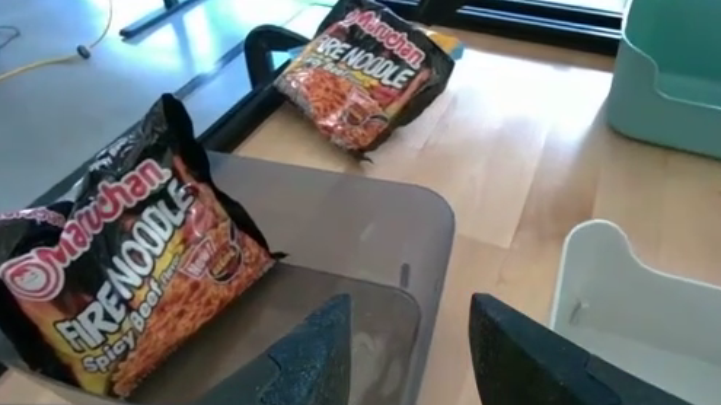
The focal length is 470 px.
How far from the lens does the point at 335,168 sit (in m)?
0.392

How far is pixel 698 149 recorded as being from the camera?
1.240 ft

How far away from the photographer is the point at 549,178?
374mm

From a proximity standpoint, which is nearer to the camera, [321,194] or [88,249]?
[88,249]

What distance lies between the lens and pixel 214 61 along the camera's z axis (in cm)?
236.6

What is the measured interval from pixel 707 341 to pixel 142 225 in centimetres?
29.5

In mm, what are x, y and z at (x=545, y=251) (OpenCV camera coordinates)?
(127, 34, 320)

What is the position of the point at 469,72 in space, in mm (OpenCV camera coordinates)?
(113, -134, 494)

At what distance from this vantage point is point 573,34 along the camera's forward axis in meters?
0.512

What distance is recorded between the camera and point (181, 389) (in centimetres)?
25.3

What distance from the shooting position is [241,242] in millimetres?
273

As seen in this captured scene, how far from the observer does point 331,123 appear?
0.391 metres

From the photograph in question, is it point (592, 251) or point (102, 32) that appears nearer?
point (592, 251)

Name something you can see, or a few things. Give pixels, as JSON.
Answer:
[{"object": "dark grey bin", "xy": [376, 239]}]

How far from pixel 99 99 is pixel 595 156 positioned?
7.365ft

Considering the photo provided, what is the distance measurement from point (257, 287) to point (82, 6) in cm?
326.0

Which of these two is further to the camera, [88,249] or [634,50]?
[634,50]

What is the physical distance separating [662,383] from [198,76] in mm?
2314
